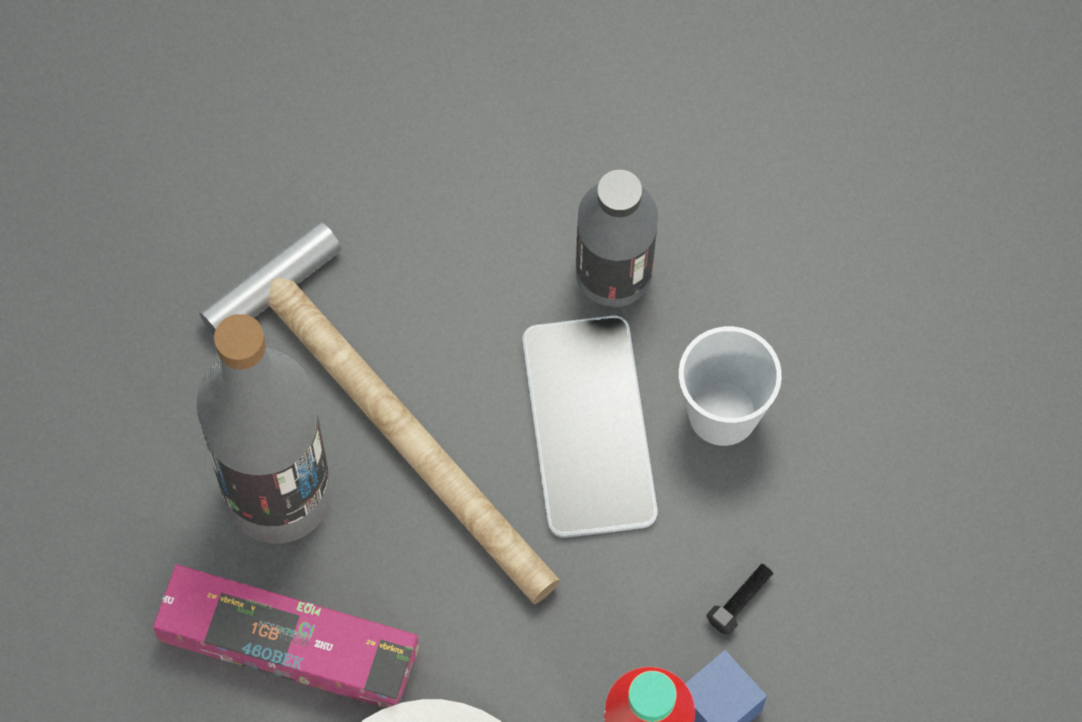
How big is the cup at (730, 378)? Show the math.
Physical size ≈ 8.0 cm
Endpoints: (718, 328), (745, 437)
Size in the image = √((745 − 718)² + (437 − 328)²) = 112 px
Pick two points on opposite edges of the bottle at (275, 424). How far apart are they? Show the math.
Physical size ≈ 7.4 cm
Endpoints: (204, 440), (317, 416)
Size in the image = √((317 − 204)² + (440 − 416)²) = 116 px
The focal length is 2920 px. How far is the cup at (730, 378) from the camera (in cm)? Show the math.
Depth = focal length × physical size / size in the image = 2920 × 8.0 / 112 = 208.6 cm
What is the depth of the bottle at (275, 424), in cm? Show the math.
Depth = focal length × physical size / size in the image = 2920 × 7.4 / 116 = 186.3 cm
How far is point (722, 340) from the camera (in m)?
2.04
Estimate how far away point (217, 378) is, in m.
1.85
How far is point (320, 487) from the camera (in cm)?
200.4
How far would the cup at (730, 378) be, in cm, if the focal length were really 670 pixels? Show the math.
Depth = focal length × physical size / size in the image = 670 × 8.0 / 112 = 47.9 cm
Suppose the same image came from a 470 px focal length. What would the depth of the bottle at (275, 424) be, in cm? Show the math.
Depth = focal length × physical size / size in the image = 470 × 7.4 / 116 = 30.0 cm
